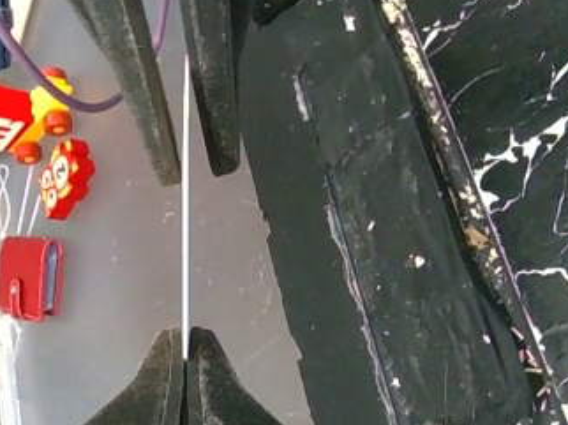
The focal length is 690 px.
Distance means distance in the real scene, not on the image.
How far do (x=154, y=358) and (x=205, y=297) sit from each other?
0.362 metres

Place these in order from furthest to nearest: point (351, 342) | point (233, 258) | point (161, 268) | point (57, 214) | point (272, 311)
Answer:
1. point (57, 214)
2. point (161, 268)
3. point (233, 258)
4. point (272, 311)
5. point (351, 342)

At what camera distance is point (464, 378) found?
343 millimetres

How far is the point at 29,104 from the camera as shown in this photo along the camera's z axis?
638 mm

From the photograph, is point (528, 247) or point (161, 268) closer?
point (528, 247)

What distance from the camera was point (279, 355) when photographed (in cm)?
42.2

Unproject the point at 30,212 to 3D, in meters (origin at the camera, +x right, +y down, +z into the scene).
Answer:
(-0.258, 0.000, 0.682)

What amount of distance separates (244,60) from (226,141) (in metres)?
0.343

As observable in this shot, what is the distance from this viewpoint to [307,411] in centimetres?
40.1

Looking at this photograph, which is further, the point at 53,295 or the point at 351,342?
the point at 53,295

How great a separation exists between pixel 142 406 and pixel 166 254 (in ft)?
1.394

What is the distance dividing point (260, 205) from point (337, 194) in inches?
2.46

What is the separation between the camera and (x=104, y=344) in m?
0.560

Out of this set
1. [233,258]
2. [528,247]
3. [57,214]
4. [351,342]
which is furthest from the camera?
[57,214]

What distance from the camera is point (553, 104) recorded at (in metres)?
0.328

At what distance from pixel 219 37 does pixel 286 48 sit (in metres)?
0.324

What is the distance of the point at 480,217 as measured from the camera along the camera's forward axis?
1.136ft

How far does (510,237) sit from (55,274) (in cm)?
43.3

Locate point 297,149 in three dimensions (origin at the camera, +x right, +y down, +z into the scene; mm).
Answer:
(7, -39, 433)

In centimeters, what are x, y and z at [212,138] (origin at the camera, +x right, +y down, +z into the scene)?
(-1.5, -1.5, 14.6)

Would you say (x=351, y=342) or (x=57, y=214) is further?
(x=57, y=214)

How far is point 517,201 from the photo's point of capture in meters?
0.333

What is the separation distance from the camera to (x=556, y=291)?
31.5cm
